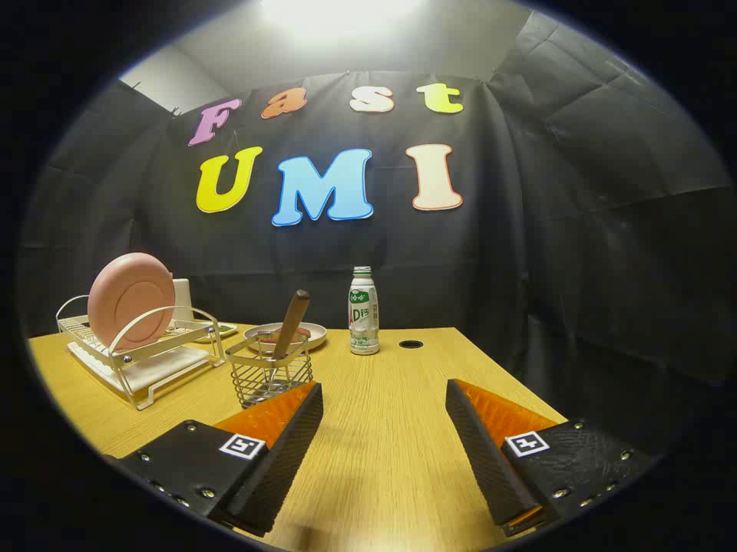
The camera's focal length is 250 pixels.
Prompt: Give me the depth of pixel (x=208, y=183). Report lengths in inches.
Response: 32.5 inches, roughly.

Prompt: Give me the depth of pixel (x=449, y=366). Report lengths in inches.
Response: 14.8 inches, roughly.

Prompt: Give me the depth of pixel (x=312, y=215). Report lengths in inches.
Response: 31.5 inches, roughly.

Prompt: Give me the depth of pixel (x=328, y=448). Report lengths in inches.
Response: 6.7 inches, roughly.

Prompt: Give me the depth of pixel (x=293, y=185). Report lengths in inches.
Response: 31.7 inches, roughly.

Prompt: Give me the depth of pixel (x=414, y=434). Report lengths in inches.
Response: 7.5 inches, roughly.

